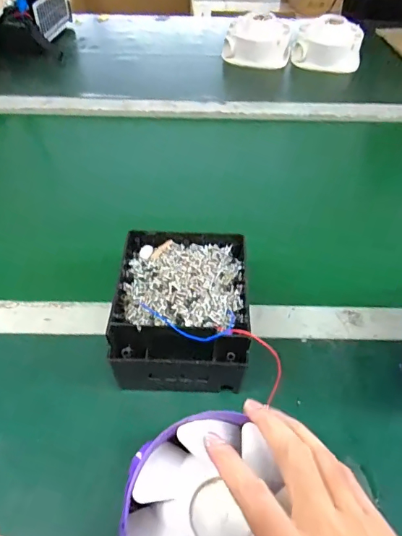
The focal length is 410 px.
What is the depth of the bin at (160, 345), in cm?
40.0
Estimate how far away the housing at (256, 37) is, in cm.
82.8
